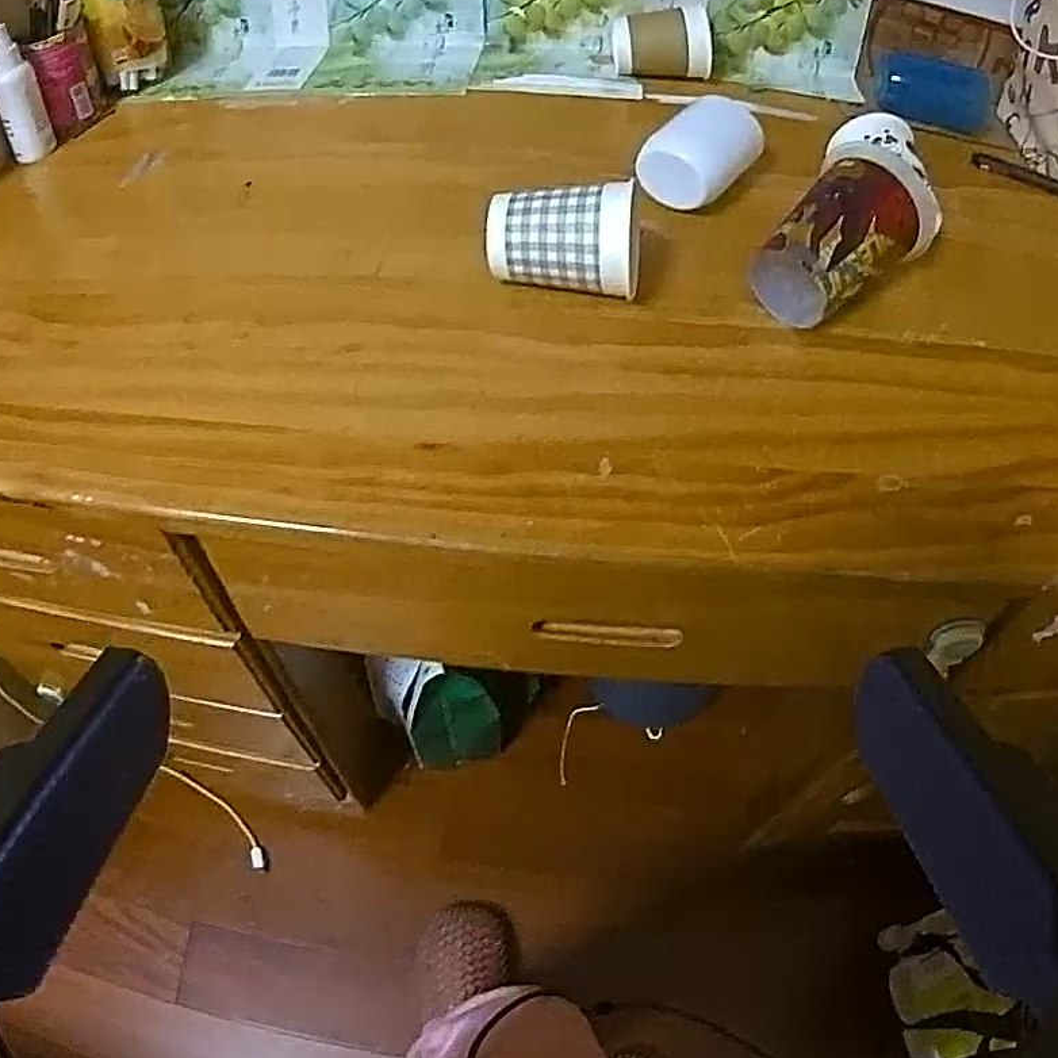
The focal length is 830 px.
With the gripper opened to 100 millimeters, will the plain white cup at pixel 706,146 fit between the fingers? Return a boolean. True
